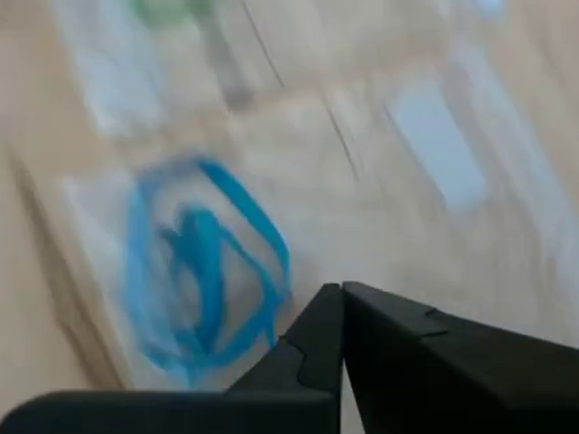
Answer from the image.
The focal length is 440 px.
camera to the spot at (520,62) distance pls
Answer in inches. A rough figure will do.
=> 6 inches.
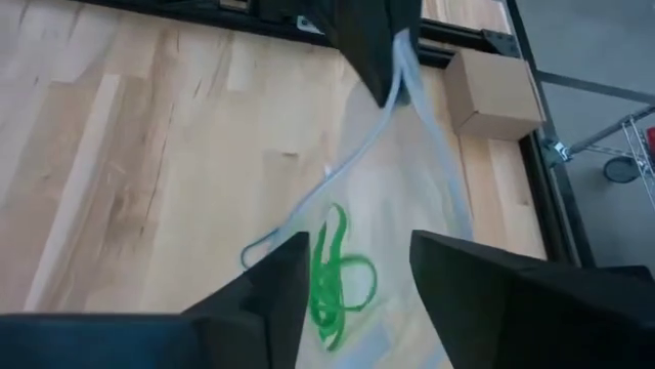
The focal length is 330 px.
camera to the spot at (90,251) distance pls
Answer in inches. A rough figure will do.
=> 12 inches.
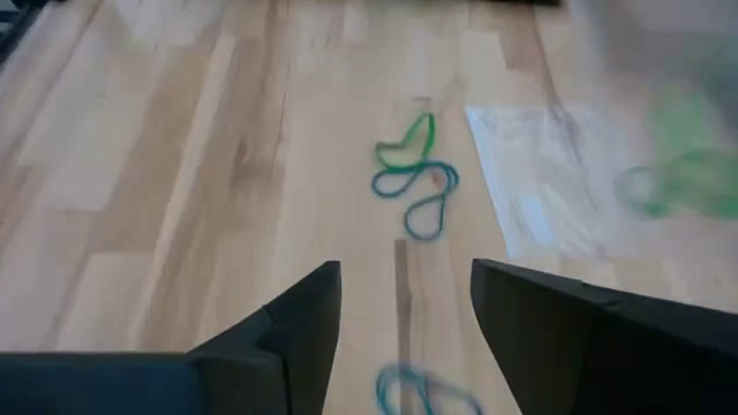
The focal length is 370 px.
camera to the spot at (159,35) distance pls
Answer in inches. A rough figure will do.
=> 15 inches.
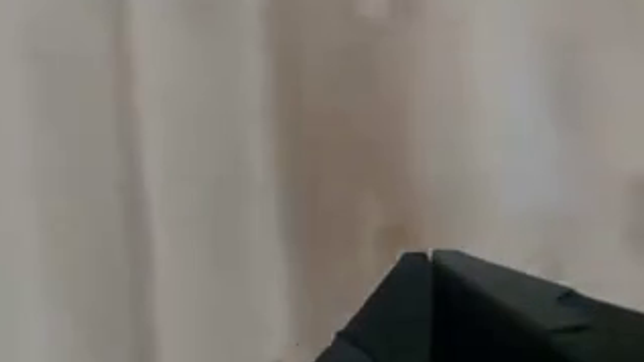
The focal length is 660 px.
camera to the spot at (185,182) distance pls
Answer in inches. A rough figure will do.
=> 10 inches.
